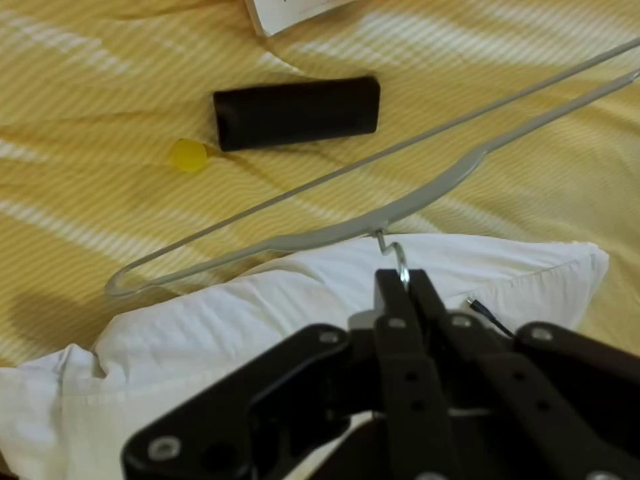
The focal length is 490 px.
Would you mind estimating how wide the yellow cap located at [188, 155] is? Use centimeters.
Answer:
3.4 cm.
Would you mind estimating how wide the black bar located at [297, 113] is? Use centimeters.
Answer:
5.9 cm.
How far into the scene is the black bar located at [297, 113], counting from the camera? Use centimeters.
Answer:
45.5 cm.
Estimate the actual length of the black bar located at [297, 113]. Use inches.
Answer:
6.1 in.
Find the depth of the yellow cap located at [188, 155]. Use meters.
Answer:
0.461 m.
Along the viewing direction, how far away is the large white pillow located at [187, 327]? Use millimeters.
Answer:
454 mm.
